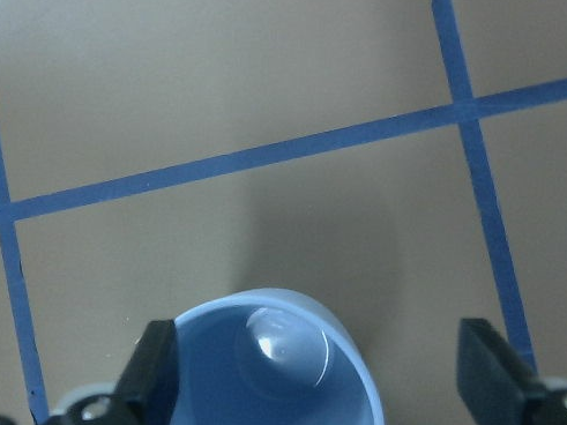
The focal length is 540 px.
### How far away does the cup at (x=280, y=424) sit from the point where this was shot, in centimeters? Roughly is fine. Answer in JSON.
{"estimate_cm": 24}

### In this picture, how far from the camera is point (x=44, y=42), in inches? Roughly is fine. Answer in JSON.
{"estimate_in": 11}

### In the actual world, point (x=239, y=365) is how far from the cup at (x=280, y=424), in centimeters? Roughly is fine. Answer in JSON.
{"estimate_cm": 3}

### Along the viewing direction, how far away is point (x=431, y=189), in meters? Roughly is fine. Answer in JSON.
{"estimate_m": 0.26}

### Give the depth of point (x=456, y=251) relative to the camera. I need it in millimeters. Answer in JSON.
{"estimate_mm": 257}

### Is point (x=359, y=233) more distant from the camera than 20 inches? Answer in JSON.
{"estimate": false}

